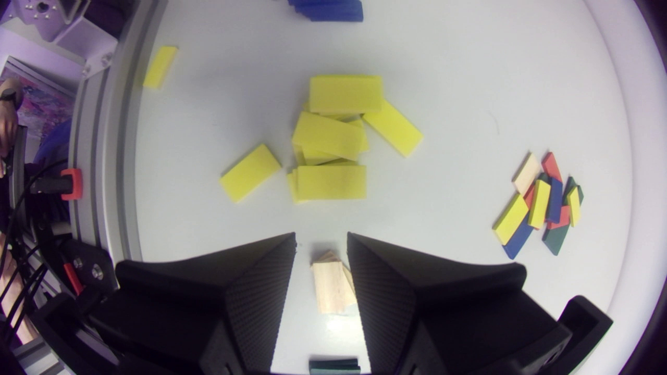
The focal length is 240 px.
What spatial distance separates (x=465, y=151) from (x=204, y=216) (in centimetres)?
20.4

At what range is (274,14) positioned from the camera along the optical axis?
16.4 cm

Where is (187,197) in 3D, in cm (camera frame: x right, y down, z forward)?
(-10.5, 1.7, 16.2)

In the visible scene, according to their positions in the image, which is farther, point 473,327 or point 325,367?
point 325,367

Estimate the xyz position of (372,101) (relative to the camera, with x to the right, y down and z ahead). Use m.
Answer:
(0.028, -0.044, 0.134)

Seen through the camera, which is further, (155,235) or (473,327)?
(155,235)

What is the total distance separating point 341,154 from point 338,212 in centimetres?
4.2

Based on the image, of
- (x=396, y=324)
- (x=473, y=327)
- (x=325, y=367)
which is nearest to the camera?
(x=473, y=327)

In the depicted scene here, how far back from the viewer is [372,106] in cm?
13.4

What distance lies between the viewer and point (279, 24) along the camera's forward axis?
164mm

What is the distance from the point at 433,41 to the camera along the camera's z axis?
16.2cm

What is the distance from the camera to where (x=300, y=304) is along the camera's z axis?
16.0 cm

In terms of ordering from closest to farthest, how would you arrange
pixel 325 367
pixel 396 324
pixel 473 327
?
pixel 473 327 < pixel 396 324 < pixel 325 367

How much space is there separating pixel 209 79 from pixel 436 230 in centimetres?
21.0

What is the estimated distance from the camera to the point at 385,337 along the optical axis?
6.9 centimetres

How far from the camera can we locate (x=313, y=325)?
0.159m

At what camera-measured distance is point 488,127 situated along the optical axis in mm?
160

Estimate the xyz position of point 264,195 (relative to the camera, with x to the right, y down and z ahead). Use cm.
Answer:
(-4.1, 1.3, 16.1)

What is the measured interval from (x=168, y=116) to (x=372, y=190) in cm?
17.3

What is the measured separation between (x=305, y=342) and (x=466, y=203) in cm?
16.9

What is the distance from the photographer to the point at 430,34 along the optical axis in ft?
0.532

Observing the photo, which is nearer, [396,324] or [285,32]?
[396,324]

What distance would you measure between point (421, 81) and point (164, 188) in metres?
0.219
